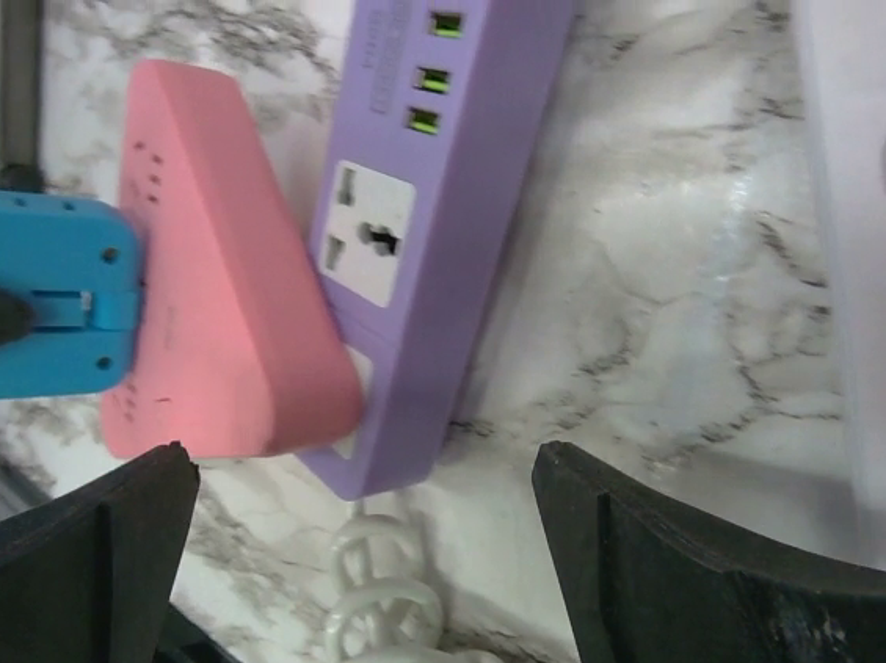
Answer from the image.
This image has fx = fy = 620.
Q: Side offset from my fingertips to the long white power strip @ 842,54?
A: right by 8.8 cm
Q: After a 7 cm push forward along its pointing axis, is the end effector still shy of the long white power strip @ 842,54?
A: no
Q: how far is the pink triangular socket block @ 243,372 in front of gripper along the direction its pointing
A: 2.9 cm
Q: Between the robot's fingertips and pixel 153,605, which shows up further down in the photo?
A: pixel 153,605
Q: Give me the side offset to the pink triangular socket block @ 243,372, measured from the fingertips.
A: left by 3.3 cm
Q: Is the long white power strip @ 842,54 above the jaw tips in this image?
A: yes
